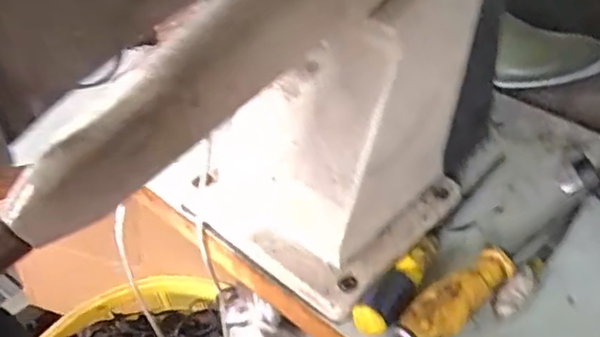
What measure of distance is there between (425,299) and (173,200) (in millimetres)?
251

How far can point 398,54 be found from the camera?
388 millimetres

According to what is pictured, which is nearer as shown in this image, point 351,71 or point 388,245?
point 351,71

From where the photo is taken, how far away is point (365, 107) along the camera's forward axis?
40.2cm

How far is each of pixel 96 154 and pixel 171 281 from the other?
2.473 ft

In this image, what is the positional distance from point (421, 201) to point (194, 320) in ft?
2.126

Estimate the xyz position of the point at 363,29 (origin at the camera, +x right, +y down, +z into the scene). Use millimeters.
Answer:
(43, -94, 393)

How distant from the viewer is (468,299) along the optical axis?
41.8 centimetres

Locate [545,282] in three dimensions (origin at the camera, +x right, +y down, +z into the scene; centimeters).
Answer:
(19.4, 9.0, 45.1)

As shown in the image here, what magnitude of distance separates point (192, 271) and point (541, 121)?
2.132 feet

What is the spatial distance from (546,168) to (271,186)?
0.283 meters

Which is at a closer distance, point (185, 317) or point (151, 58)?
point (151, 58)

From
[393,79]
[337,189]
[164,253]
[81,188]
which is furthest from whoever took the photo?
[164,253]

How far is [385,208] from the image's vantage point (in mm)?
474

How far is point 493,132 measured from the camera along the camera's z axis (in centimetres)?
59.4

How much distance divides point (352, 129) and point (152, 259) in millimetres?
696

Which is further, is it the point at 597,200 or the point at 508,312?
the point at 597,200

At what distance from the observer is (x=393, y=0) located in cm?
39.3

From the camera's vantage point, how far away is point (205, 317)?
41.21 inches

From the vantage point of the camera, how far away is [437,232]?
1.624 feet

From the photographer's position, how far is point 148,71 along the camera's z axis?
331mm

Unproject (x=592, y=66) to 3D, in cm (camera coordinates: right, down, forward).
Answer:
(37.7, -13.1, 74.2)

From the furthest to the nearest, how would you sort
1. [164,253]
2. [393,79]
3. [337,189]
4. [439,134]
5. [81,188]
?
[164,253] > [439,134] > [337,189] > [393,79] > [81,188]
